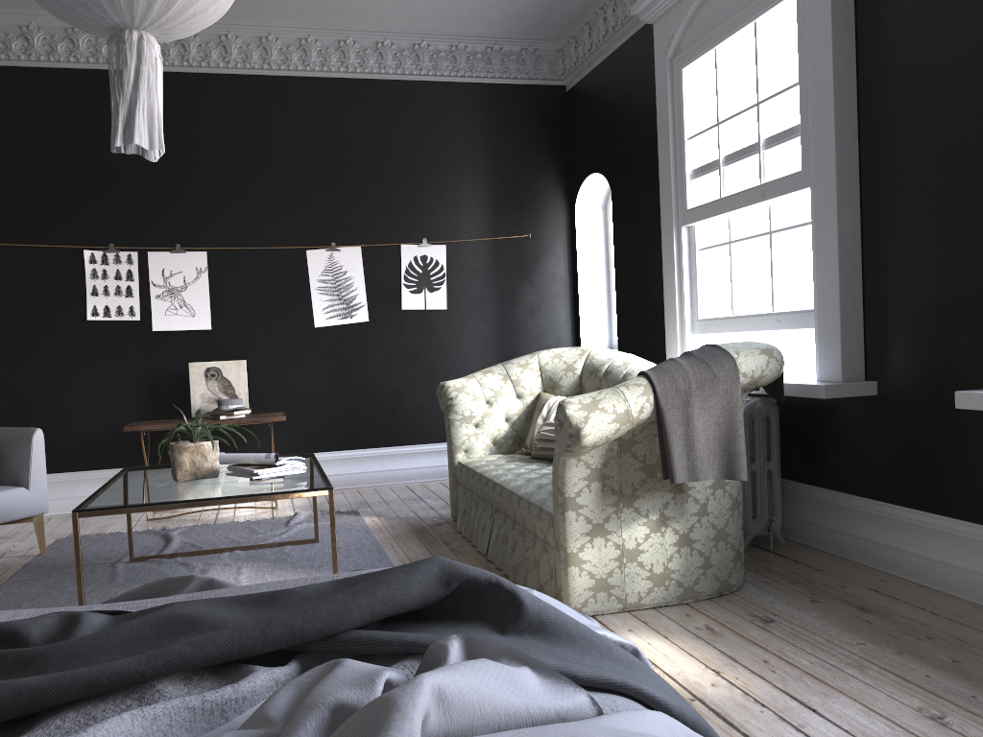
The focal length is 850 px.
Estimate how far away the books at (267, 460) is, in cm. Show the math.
Edge pixels: (219, 459), (305, 460)
Actual size ≈ 42.9 cm
Apparent size = √((305 - 219)² + (460 - 459)²) = 86 px
Distance = focal length · actual size / apparent size = 850 · 42.9 / 86 = 424.0 cm
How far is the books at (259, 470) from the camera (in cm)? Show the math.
Edge pixels: (227, 469), (306, 467)
Actual size ≈ 39.1 cm
Apparent size = √((306 - 227)² + (469 - 467)²) = 79 px
Distance = focal length · actual size / apparent size = 850 · 39.1 / 79 = 420.7 cm
